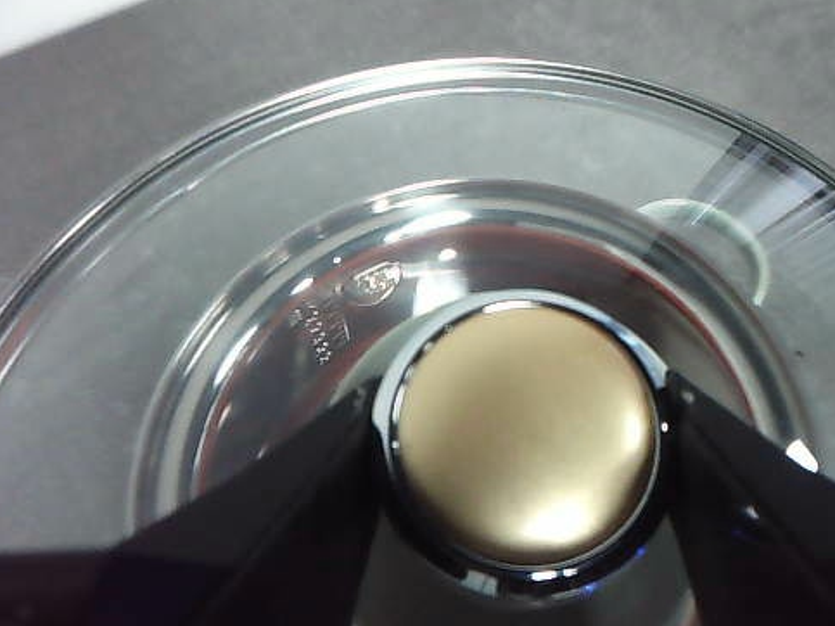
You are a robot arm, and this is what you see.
[request] Report the depth value at the round knob. Measure in cm. Return JSON.
[reply] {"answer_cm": 11.3}
[request] Tell me if the round knob would slide into a 8 centimetres opening without touching the sides. Return JSON.
[reply] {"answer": true}
